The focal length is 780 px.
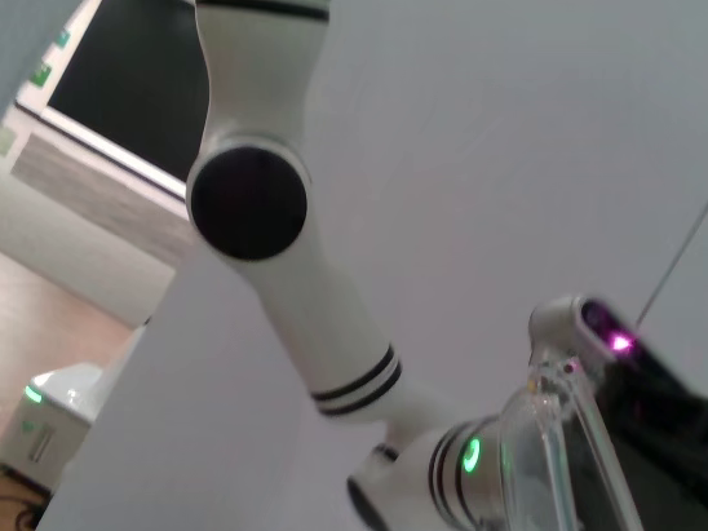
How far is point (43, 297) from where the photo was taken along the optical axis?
3.48m

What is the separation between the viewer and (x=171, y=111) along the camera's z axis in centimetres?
493.8

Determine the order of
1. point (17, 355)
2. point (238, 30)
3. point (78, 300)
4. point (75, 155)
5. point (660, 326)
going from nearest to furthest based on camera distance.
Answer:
point (238, 30), point (660, 326), point (17, 355), point (78, 300), point (75, 155)

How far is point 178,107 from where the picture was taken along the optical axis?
492.8 centimetres

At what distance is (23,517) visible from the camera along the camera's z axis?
1.95m

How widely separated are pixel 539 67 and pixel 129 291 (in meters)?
3.69

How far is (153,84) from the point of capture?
16.224 ft

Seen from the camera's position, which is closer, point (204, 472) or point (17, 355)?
point (204, 472)

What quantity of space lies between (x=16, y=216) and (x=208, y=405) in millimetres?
3874

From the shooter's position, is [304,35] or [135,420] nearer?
[304,35]

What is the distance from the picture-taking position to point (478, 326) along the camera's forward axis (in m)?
0.69

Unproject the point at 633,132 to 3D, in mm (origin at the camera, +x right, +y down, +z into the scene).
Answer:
(240, -115, 667)

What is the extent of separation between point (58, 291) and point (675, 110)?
11.203 feet

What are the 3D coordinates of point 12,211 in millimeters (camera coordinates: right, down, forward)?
(-1814, -290, 4260)

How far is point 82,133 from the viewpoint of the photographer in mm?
5027

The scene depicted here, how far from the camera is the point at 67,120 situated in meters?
5.03

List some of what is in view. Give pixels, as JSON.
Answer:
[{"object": "glasses", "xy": [579, 463]}]

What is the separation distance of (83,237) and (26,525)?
279.4 centimetres
